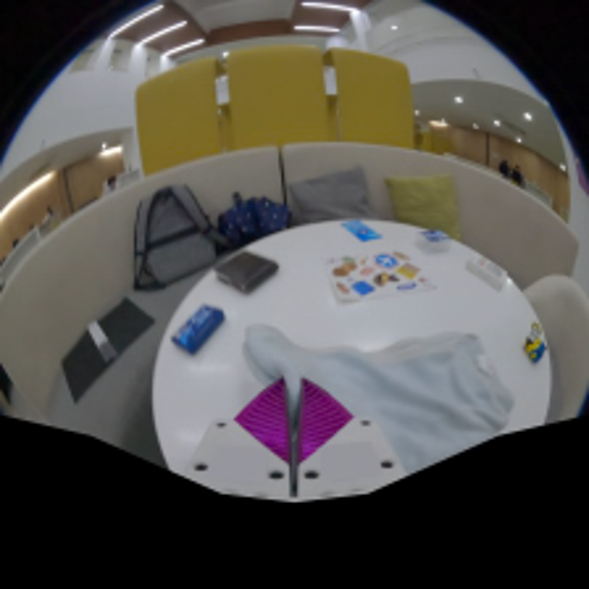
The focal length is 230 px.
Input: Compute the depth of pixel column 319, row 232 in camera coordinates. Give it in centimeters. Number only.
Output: 62
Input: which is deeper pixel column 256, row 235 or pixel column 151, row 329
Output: pixel column 256, row 235
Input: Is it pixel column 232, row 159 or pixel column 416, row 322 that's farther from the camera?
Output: pixel column 232, row 159
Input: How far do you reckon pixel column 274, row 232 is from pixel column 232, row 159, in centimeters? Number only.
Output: 47
